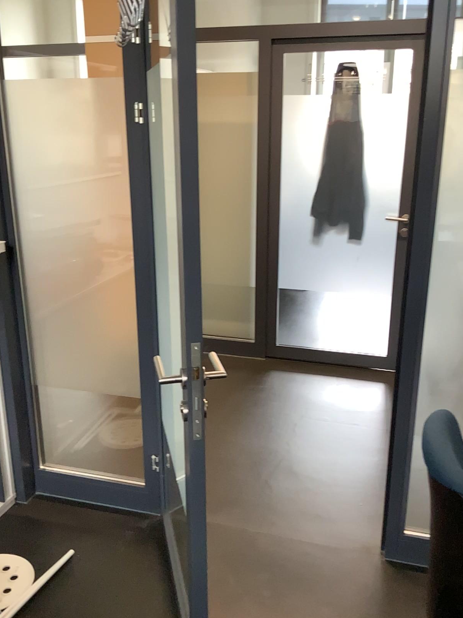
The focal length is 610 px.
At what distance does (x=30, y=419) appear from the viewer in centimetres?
265

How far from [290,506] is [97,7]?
3.19 meters

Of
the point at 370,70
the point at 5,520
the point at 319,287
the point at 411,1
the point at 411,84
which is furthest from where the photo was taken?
the point at 319,287

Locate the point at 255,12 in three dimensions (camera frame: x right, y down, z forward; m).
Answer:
(0.15, -1.80, 3.73)

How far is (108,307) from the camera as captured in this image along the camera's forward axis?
245 cm

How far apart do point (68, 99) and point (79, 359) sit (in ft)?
3.35

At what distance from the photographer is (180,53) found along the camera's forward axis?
4.20 ft

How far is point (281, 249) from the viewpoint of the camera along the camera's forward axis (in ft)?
13.4

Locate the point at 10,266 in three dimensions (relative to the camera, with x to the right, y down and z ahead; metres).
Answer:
(-0.88, -0.17, 2.45)

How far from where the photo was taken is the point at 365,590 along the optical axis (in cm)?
218

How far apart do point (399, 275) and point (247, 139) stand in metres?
2.30

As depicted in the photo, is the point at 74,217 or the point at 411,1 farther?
the point at 411,1

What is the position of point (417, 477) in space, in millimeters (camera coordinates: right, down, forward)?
(802, 728, 2648)

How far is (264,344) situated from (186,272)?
9.59 feet

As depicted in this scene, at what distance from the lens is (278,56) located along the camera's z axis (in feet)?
12.4

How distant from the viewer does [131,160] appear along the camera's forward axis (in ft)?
7.33

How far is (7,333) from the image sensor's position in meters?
2.49

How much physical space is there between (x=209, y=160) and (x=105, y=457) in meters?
2.11

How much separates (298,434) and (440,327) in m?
1.38

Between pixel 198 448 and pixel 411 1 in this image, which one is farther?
pixel 411 1

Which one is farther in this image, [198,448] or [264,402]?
[264,402]

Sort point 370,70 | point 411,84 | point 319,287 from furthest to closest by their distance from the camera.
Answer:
point 319,287 > point 370,70 > point 411,84

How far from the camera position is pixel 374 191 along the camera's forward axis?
384 cm
